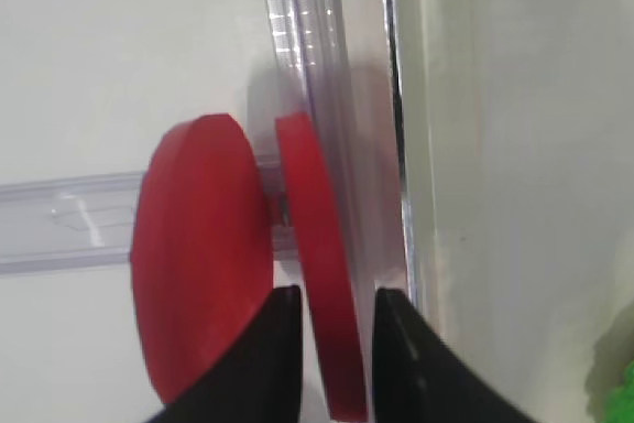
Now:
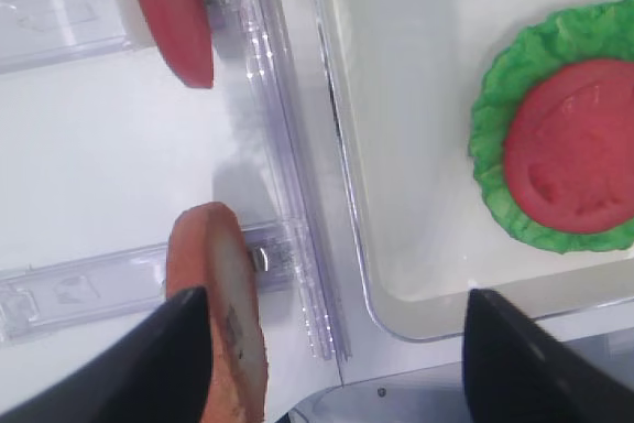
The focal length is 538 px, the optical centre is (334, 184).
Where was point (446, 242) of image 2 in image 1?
out of view
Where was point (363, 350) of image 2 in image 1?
out of view
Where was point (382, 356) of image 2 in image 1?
out of view
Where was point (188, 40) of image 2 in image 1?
hidden
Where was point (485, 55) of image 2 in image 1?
[632, 309]
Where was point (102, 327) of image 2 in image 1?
out of view
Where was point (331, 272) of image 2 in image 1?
out of view
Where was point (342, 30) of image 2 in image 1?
[439, 260]
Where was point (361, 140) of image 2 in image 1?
hidden
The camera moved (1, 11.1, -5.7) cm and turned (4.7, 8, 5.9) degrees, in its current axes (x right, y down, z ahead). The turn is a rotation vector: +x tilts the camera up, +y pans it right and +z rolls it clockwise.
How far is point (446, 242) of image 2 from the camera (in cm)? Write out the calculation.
In image 1: out of view, so can't triangulate
Depth ≈ 28.5 cm
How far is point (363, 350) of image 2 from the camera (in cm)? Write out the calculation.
In image 1: out of view, so can't triangulate
Depth ≈ 30.1 cm
